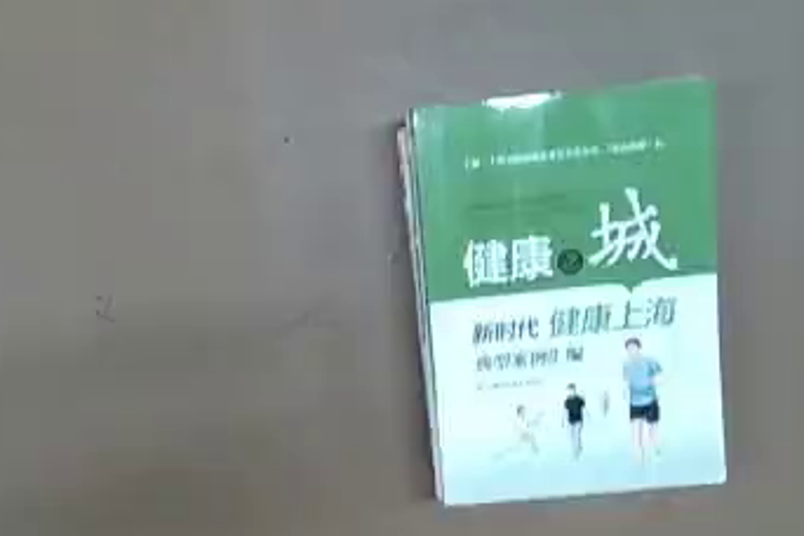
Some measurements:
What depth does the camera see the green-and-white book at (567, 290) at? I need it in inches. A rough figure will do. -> 21in
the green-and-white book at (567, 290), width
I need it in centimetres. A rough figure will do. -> 18cm
